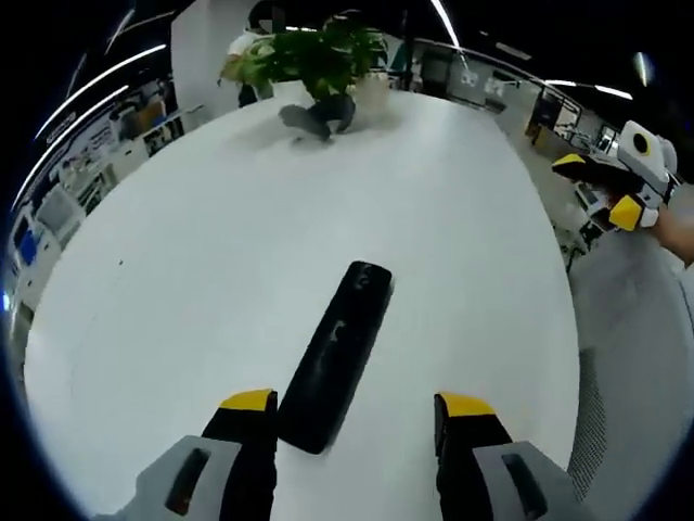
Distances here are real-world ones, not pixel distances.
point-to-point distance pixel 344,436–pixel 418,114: 805 mm
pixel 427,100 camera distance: 825 mm
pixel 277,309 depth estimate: 178 mm
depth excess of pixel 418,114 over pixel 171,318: 415 mm
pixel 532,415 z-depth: 126 mm
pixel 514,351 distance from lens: 161 mm
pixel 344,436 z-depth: 126 mm
